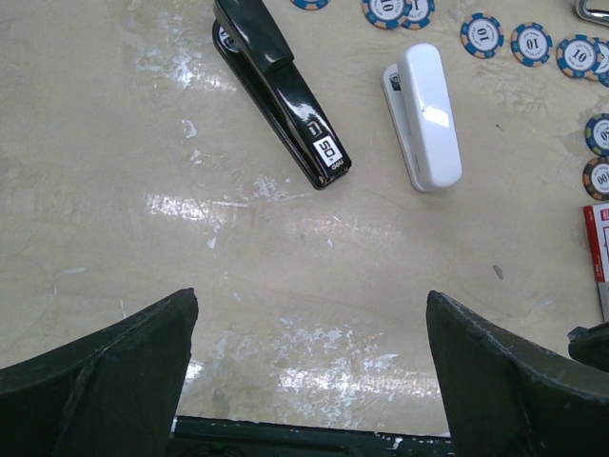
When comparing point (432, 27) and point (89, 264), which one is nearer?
point (89, 264)

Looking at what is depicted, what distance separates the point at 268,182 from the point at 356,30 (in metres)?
0.145

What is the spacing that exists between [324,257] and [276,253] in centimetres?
3.7

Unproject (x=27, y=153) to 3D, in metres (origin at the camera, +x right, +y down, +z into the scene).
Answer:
(-0.197, -0.053, 0.304)

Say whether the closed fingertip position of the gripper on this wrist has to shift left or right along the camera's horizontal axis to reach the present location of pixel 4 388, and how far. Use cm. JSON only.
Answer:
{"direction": "left", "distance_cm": 5.0}

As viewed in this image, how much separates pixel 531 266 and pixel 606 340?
0.105m

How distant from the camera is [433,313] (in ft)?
0.442

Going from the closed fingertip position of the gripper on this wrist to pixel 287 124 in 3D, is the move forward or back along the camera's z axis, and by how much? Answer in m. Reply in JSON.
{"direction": "forward", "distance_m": 0.145}

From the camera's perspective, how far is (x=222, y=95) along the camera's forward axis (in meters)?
0.321

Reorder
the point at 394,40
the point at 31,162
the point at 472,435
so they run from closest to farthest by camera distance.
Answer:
the point at 472,435, the point at 31,162, the point at 394,40

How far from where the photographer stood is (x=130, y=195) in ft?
1.017

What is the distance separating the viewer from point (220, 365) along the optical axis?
310 mm

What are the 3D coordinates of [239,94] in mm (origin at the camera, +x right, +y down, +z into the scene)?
(-50, -104, 322)

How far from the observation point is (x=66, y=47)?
311 millimetres

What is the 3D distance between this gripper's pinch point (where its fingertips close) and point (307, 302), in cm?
17.4

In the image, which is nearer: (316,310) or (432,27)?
(316,310)

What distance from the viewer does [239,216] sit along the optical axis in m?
0.317

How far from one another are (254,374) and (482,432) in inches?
9.56

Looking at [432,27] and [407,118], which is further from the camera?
[432,27]

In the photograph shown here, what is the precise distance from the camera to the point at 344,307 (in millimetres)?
322

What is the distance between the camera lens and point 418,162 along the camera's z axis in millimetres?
309

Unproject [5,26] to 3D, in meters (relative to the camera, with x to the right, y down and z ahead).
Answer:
(-0.214, -0.145, 0.308)

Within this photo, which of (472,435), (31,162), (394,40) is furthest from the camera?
(394,40)

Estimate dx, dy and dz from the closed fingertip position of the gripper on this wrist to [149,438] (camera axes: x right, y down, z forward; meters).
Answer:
(-0.044, 0.030, -0.038)

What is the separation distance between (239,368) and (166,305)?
0.667 ft

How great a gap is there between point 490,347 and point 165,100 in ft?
0.976

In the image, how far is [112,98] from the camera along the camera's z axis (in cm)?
31.3
